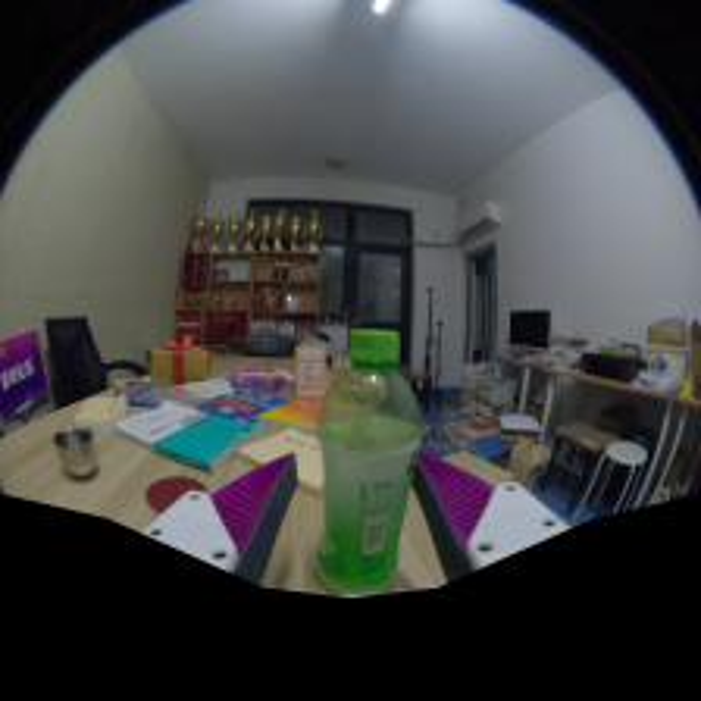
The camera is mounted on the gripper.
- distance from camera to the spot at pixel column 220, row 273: 300 cm
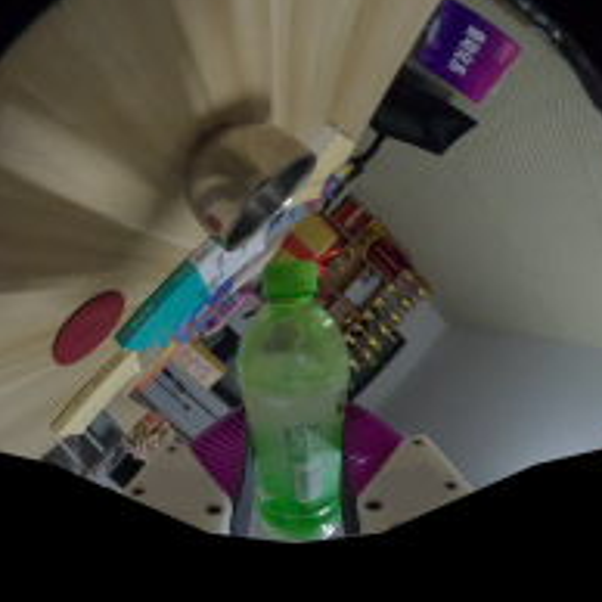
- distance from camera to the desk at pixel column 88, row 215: 10 cm
